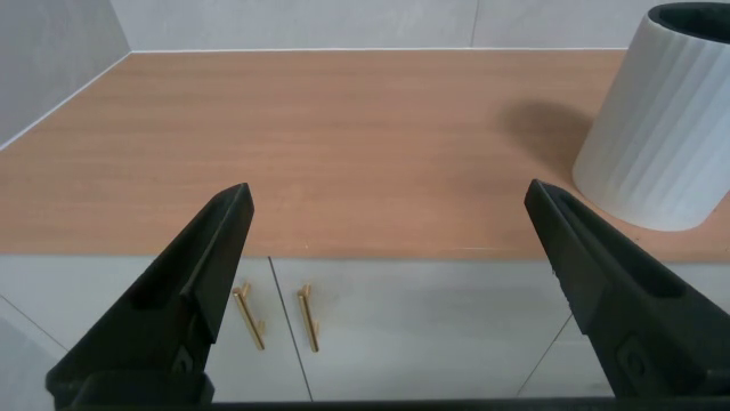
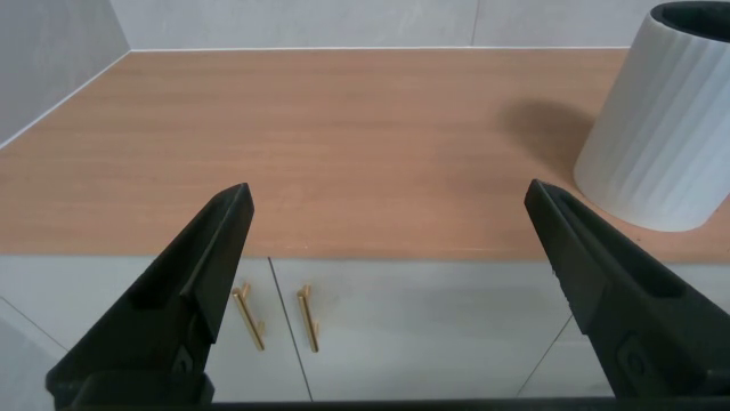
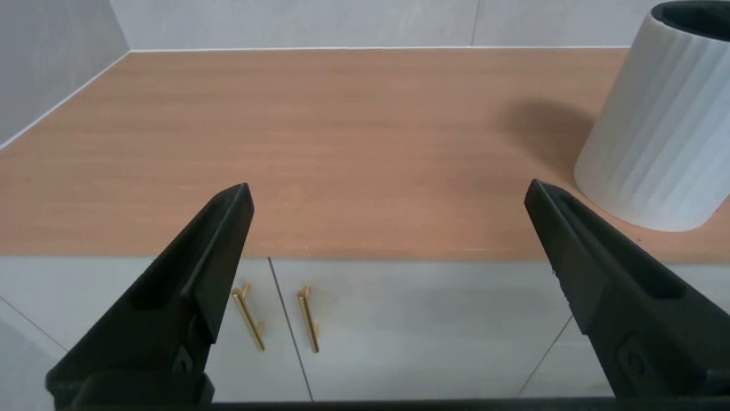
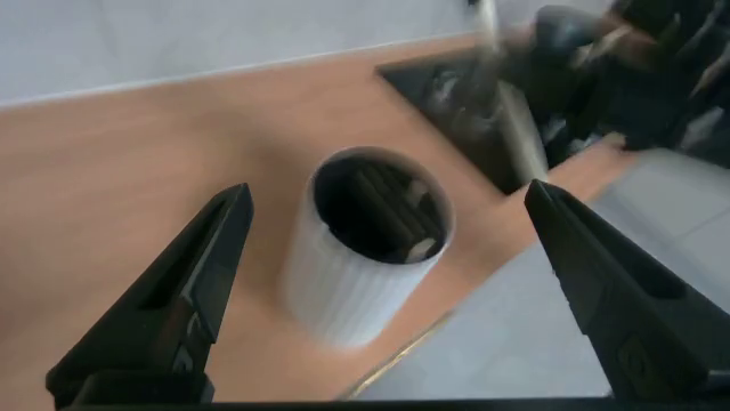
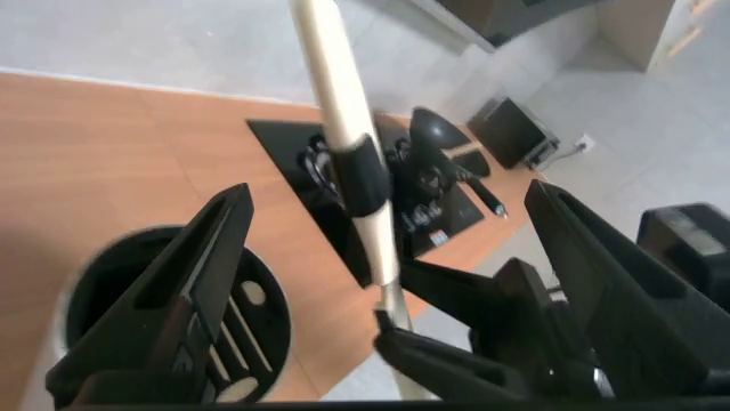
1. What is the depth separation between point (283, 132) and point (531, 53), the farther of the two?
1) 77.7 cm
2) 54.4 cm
1
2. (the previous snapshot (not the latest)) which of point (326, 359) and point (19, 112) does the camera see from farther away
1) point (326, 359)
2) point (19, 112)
2
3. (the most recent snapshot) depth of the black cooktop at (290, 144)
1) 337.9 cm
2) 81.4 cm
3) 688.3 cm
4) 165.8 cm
2
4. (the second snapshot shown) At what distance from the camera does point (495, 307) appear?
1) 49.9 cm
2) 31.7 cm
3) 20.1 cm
1
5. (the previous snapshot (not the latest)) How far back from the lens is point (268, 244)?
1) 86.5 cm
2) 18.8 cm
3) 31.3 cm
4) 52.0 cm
4
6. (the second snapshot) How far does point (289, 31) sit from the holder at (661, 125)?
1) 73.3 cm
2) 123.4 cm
1
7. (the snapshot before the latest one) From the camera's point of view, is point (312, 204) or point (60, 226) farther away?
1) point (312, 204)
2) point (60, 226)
2
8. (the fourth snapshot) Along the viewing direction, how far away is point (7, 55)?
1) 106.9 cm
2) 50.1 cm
2
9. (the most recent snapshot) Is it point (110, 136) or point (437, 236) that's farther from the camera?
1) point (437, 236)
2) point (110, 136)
1
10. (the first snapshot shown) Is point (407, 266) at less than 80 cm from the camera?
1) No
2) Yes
2
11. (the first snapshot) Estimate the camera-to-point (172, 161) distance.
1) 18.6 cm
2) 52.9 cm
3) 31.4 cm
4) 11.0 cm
2
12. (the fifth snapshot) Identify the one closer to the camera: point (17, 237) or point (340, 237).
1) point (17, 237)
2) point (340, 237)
1
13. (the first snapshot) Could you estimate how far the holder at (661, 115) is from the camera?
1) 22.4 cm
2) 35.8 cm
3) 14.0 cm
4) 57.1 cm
2
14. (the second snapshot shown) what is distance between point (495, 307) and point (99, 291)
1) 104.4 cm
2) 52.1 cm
2
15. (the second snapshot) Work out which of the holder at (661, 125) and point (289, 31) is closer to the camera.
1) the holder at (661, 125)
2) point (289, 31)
1
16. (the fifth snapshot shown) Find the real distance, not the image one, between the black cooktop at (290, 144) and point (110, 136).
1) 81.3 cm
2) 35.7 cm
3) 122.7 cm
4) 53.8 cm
2
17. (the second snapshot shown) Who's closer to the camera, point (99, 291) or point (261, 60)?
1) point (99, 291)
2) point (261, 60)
1
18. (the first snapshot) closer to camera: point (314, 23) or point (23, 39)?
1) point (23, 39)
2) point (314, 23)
1
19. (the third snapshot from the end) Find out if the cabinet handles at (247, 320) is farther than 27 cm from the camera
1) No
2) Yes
2
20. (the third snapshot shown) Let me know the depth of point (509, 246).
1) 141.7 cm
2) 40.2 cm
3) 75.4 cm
2
